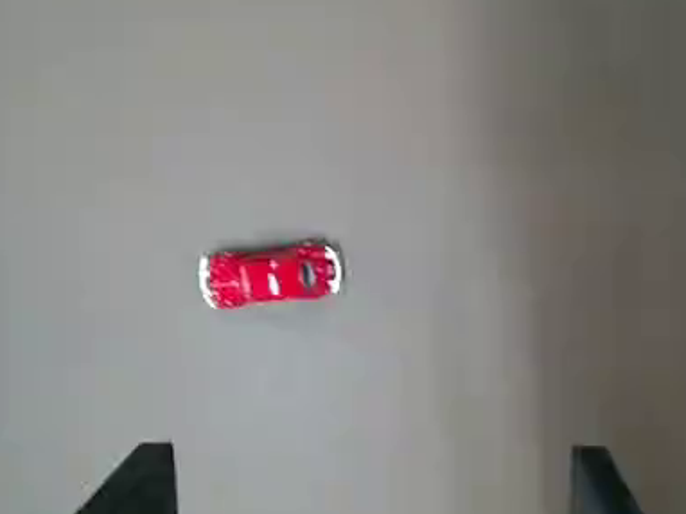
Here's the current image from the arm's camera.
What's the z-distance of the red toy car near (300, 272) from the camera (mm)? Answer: ~574 millimeters
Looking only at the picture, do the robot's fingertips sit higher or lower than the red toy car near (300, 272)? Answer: Lower
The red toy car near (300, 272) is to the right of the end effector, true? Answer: No
